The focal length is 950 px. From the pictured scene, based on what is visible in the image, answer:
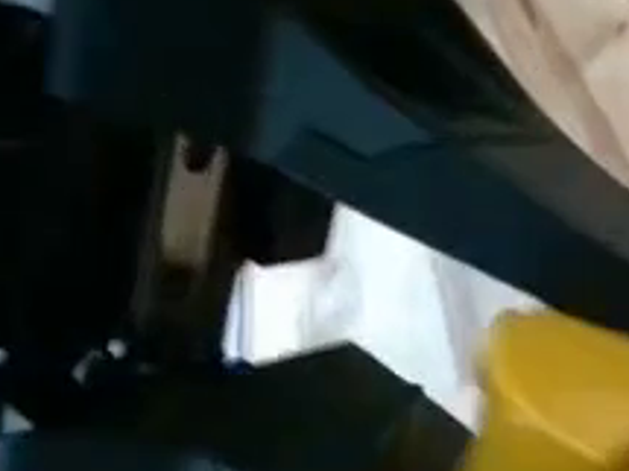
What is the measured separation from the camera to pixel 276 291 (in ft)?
1.712

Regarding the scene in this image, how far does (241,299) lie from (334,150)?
1.522 ft

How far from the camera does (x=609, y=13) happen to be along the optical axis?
33.5cm

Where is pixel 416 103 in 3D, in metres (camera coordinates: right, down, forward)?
(0.011, -0.014, 0.101)

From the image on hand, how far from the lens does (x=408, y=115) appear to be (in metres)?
0.097

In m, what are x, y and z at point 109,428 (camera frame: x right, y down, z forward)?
(-0.024, 0.024, 0.127)

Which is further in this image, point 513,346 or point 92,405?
point 92,405

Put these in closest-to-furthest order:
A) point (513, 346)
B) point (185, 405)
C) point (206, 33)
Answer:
1. point (513, 346)
2. point (206, 33)
3. point (185, 405)

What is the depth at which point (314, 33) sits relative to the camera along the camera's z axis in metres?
0.102

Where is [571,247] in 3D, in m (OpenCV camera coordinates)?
(0.025, 0.001, 0.089)

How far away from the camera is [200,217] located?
14.6cm

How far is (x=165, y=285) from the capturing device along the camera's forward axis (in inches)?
5.76

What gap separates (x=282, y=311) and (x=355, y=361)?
35.3 centimetres

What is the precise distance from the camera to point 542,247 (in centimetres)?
9.1

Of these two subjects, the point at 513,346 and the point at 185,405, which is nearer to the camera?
the point at 513,346

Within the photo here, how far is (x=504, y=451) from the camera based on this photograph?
0.256 feet

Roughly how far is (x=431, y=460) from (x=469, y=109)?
1.57 inches

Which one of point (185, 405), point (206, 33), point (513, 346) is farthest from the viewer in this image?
point (185, 405)

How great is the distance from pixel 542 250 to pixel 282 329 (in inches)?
16.06

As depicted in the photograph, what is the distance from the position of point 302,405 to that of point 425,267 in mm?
255

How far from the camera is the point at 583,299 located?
0.294ft

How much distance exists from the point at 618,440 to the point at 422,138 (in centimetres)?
3.7

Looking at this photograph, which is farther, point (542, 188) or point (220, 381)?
point (220, 381)
